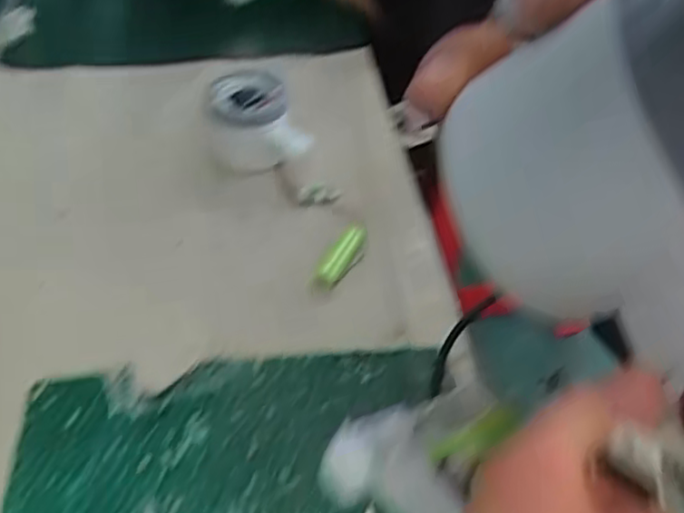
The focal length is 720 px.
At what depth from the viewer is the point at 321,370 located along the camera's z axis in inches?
15.82

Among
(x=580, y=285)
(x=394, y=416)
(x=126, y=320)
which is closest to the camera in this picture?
(x=580, y=285)

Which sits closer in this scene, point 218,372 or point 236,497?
point 236,497

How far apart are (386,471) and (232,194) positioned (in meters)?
0.246

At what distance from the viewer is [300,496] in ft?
1.155

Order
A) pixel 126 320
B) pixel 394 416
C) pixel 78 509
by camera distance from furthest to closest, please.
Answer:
1. pixel 126 320
2. pixel 394 416
3. pixel 78 509

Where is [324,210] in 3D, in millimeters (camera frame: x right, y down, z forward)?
(-12, -32, 506)

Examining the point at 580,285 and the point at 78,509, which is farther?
the point at 78,509

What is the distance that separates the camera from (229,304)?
1.635ft

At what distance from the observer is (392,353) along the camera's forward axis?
16.21 inches

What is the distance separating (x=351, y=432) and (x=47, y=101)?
0.451 meters

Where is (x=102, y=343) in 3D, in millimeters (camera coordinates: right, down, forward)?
(-163, 60, 490)

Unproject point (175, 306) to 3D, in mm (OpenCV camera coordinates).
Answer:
(-112, 34, 484)

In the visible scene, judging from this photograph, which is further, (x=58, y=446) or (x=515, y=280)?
(x=58, y=446)

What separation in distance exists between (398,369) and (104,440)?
161 mm

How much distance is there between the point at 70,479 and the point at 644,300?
30.9 centimetres

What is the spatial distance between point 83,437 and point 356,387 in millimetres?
145

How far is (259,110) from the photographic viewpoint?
1.675ft

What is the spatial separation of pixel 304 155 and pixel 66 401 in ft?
0.733

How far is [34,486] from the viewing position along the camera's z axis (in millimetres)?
354

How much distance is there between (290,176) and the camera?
1.629 feet

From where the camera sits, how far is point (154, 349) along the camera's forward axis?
19.24 inches

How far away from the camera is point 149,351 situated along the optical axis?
485 mm
